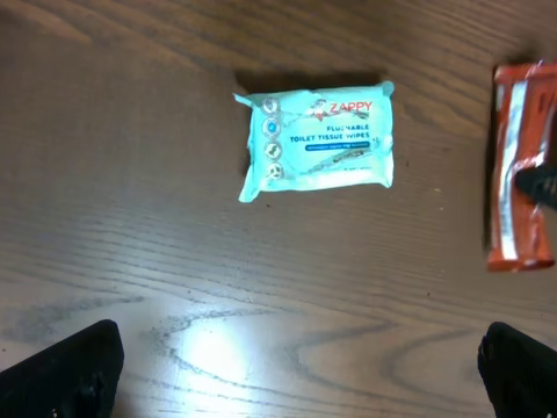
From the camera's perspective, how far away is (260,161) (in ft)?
0.889

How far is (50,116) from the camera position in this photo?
0.892ft

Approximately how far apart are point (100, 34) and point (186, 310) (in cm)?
21.5

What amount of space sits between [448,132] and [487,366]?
27.4 cm

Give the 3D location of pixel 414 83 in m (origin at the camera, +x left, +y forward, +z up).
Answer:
(-0.115, 0.309, 0.105)

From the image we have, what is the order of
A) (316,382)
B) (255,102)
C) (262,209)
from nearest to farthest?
(255,102) < (262,209) < (316,382)

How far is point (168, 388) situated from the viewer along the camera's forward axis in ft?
1.054

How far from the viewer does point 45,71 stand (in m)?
0.267

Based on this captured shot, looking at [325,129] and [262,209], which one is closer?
[325,129]

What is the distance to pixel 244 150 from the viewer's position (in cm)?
29.7

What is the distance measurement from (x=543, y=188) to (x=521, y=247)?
0.069 m

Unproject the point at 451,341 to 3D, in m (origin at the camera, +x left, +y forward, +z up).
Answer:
(-0.171, 0.360, -0.131)

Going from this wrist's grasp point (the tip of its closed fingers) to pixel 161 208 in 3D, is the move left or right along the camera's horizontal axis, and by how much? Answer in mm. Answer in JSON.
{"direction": "left", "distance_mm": 93}

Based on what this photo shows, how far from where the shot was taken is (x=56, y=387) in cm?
7.7

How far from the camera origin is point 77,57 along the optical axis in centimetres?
26.8

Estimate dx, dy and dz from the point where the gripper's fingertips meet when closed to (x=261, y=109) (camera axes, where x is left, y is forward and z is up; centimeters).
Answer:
(1.5, 16.8, 10.3)

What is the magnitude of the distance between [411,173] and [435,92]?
0.072 metres

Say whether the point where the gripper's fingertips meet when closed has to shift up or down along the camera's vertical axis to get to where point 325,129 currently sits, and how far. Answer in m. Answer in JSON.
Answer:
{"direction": "up", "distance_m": 0.092}

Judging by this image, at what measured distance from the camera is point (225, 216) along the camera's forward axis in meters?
0.303

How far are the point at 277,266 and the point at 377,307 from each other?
102 millimetres

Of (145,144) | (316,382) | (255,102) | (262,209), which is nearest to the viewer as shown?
(255,102)

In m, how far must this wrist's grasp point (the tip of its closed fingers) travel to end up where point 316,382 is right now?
0.280

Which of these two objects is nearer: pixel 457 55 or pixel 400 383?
pixel 457 55

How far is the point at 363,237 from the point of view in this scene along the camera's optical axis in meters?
0.326

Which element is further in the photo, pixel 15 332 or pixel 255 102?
pixel 15 332

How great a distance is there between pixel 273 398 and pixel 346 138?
238mm

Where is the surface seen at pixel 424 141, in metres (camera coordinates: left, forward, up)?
(-0.126, 0.320, 0.059)
